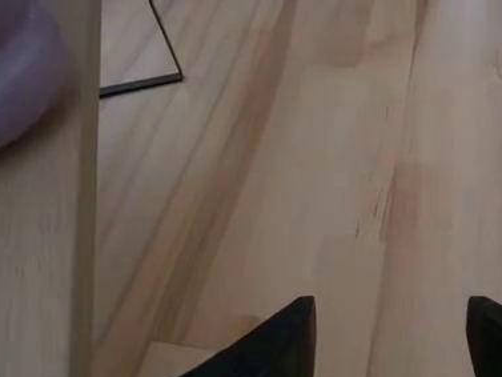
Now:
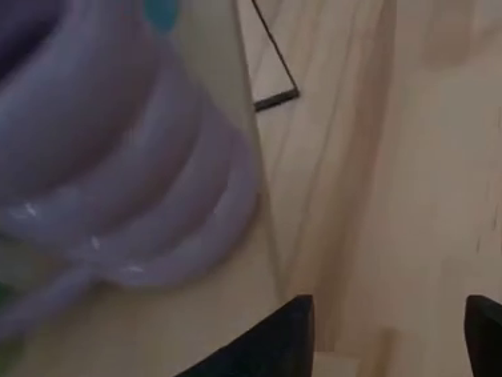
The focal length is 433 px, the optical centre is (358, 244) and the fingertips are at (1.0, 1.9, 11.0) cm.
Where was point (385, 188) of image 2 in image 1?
[266, 173]
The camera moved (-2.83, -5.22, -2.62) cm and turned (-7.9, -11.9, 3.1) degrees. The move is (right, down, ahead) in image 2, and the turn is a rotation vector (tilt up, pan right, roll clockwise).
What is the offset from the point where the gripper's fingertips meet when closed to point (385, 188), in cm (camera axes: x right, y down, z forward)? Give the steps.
Same point in image 1: (266, 173)
Lens distortion: small
With the camera's turn undone = (266, 173) rotated by (7.9, 11.9, -3.1) degrees = (351, 115)
Shift in y = 115 - 188 = -73 px
Pixels from centre = 115 - 244 = -129 px
Depth = (focal length · move down - pixels from centre · move ahead) / shift = (433 · (-5.22) - (-129) · (-2.62)) / (-73) = (-2260.26 - 337.98) / (-73) = -2598.24 / (-73) = 35.6 cm
Right of the camera = (x - centre x) · depth / focal length = (385 - 358) · 35.6 / 433 = 2.2 cm
Down from the camera = (y - centre y) · depth / focal length = (188 - 244) · 35.6 / 433 = -4.6 cm
From the fingertips = (right, down, depth) - fingertips = (2.2, -4.6, 35.6) - (1.0, 1.9, 11.0) = (1.2, -6.5, 24.6) cm
If I closed now, would that point be between the fingertips? no
